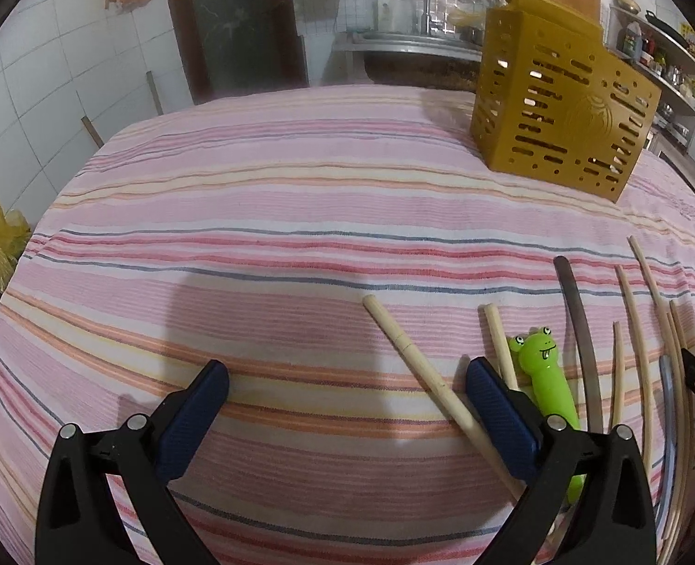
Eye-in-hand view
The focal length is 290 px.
As seen in the photo, which lies farther from the camera: pixel (313, 387) or pixel (171, 307)? Answer: pixel (171, 307)
how about the wooden chopstick at (420, 372), is it farther than 7 cm from the camera Answer: yes
Tell me how far into the scene pixel (317, 466) sits, measured from the camera. Answer in cm. A rough figure will do. Just the number. Answer: 9
